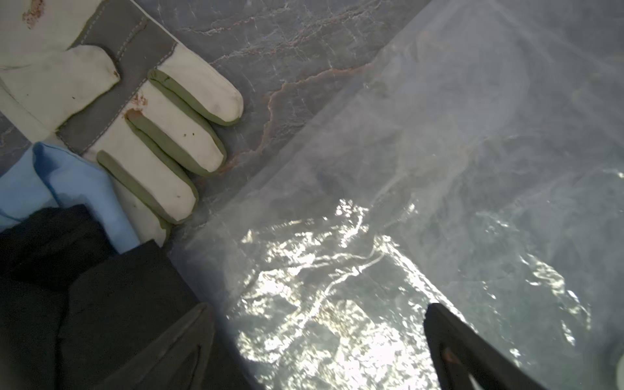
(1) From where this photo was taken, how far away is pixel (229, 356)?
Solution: I'd estimate 15.6 cm.
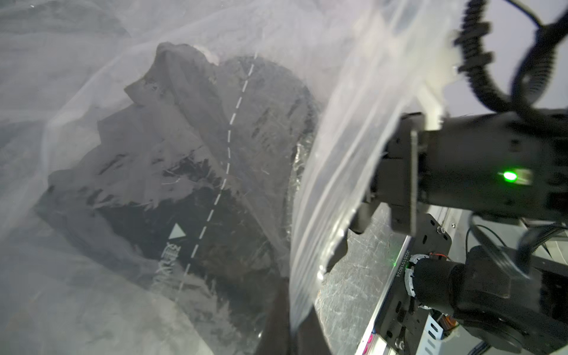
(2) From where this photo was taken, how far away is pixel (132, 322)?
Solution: I'd estimate 18.4 cm.
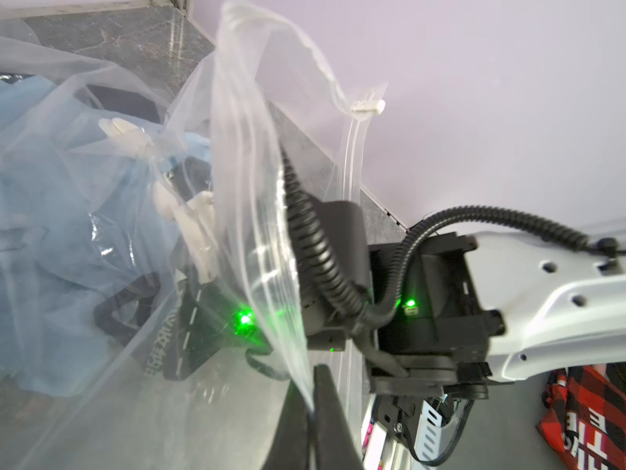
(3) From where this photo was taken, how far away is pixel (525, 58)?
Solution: I'd estimate 40.3 cm.
